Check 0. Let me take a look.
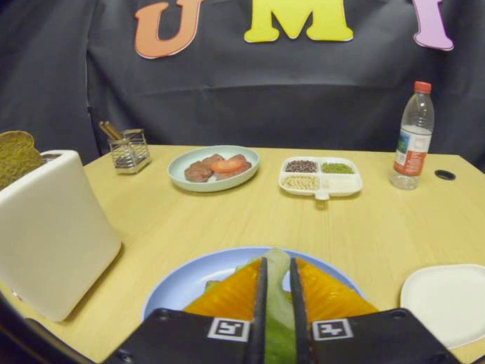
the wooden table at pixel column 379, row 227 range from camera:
285 mm
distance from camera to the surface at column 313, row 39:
547 mm
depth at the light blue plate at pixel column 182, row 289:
214 mm
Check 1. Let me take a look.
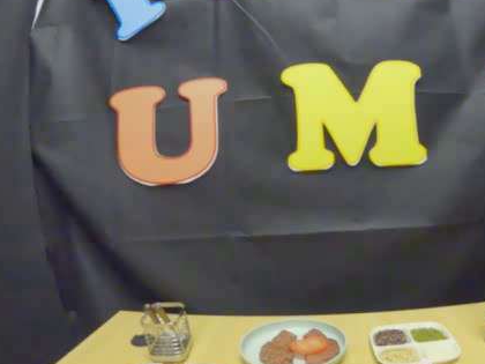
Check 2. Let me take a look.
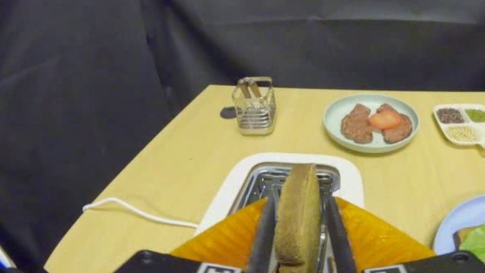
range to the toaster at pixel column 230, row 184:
233 mm
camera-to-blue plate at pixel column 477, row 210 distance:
255 mm
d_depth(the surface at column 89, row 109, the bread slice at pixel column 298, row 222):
570 mm
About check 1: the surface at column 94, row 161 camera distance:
945 mm
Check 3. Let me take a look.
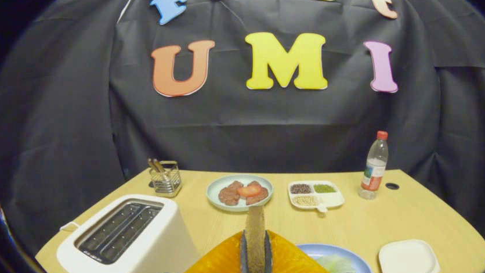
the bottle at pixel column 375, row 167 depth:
427 mm
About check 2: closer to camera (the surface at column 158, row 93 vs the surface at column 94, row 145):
the surface at column 94, row 145
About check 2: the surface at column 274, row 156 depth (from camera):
250 mm
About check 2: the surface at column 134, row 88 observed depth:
773 mm
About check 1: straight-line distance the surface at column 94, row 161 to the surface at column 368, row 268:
785 mm
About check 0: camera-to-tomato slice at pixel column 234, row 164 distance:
501 mm
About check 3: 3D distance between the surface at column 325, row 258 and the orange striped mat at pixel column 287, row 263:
271 mm
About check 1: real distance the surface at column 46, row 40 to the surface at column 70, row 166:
455 mm
